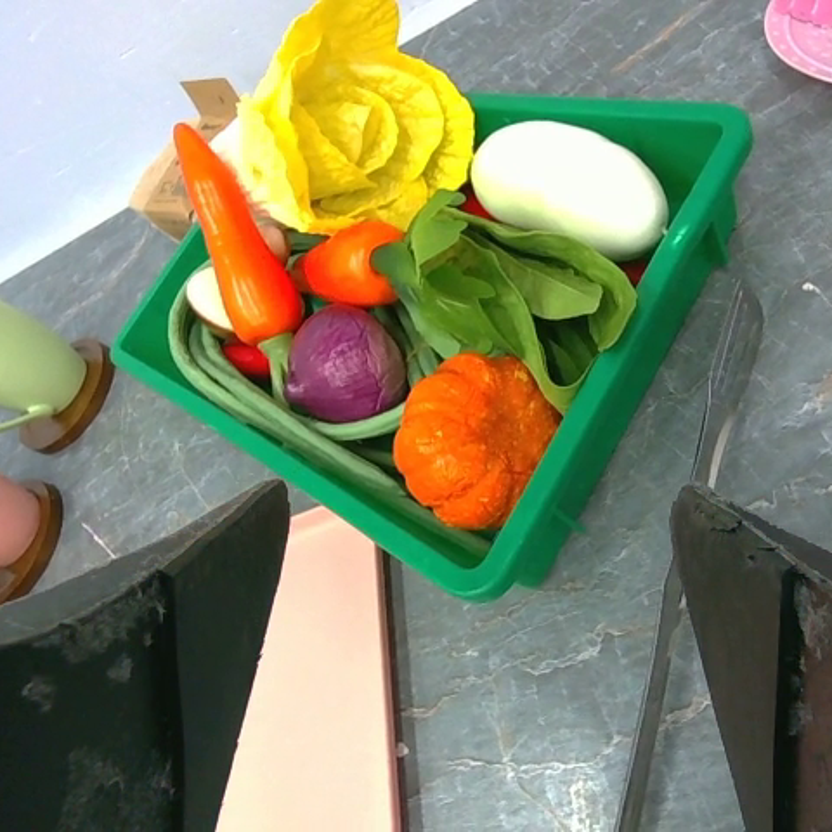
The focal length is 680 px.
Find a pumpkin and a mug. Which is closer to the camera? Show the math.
Pumpkin: at (475, 432), depth ~ 28.0 cm
Mug: at (0, 359), depth ~ 52.5 cm
Depths: 28.0 < 52.5
Answer: pumpkin
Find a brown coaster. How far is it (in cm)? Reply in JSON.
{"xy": [51, 434], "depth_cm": 57.3}
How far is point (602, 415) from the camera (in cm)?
27.7
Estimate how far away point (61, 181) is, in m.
0.728
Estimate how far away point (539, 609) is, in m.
0.314
